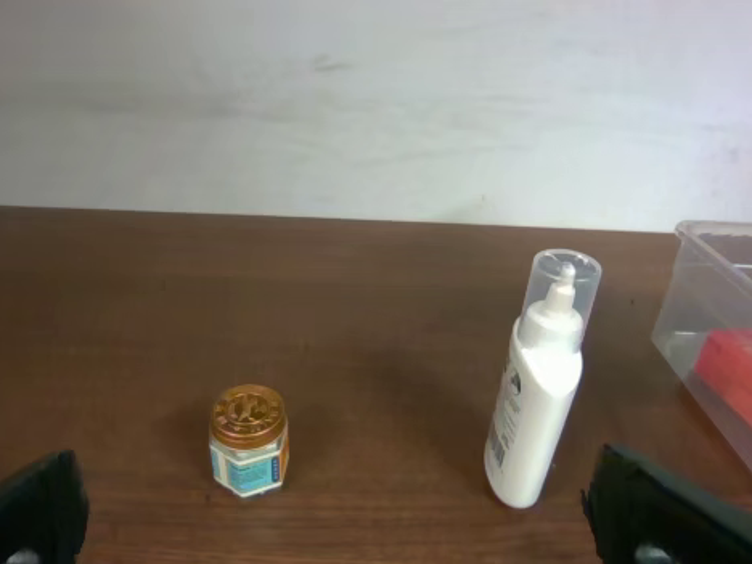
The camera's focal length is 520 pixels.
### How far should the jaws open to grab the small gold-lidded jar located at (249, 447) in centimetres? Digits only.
4.0

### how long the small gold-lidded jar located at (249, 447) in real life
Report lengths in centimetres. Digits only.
6.0

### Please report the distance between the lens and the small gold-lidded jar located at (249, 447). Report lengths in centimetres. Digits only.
26.6

